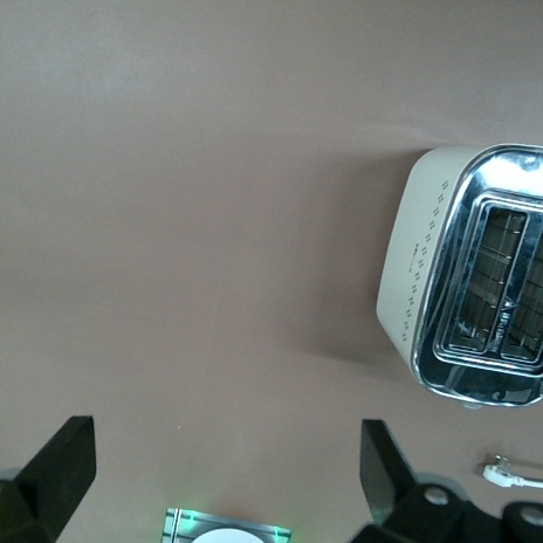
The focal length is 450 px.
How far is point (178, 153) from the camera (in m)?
0.573
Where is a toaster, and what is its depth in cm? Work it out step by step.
Location: (501, 235)
Edge pixels: (451, 397), (530, 147)
Size in pixels = √((530 - 451)² + (397 - 147)²) = 262 px
True size ≈ 24.5 cm
Depth = focal length · true size / size in pixels = 450 · 24.5 / 262 = 42.1 cm
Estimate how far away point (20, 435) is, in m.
0.670
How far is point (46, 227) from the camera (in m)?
0.598
